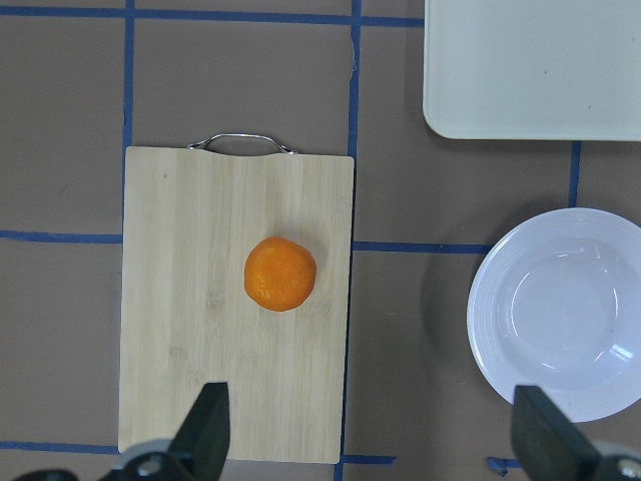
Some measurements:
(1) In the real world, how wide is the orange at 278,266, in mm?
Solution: 67 millimeters
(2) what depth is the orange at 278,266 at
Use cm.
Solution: 43.4 centimeters
